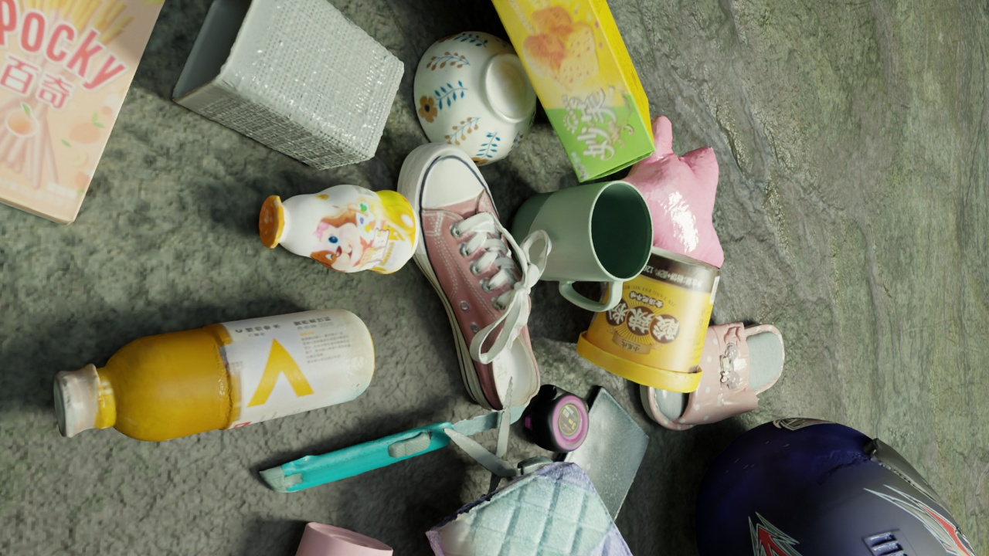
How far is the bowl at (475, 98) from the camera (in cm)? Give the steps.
Endpoints: (477, 31), (477, 165)
Actual span ≈ 11.2 cm
Apparent span = 165 − 31 = 134 px
Focal length ≈ 710 px
Depth = focal length × actual span ÷ apparent span = 710 × 11.2 ÷ 134 = 59.3 cm
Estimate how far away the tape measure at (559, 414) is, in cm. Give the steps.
Endpoints: (554, 385), (554, 452)
Actual span ≈ 6.2 cm
Apparent span = 452 − 385 = 67 px
Depth = focal length × actual span ÷ apparent span = 710 × 6.2 ÷ 67 = 65.7 cm
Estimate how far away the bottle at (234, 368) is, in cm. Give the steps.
Endpoints: (54, 406), (374, 346)
Actual span ≈ 20.9 cm
Apparent span = √((374 − 54)² + (406 − 346)²) = 326 px
Depth = focal length × actual span ÷ apparent span = 710 × 20.9 ÷ 326 = 45.5 cm
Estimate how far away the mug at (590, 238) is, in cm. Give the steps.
Endpoints: (510, 231), (652, 231)
Actual span ≈ 12.6 cm
Apparent span = 652 − 510 = 142 px
Depth = focal length × actual span ÷ apparent span = 710 × 12.6 ÷ 142 = 63.0 cm
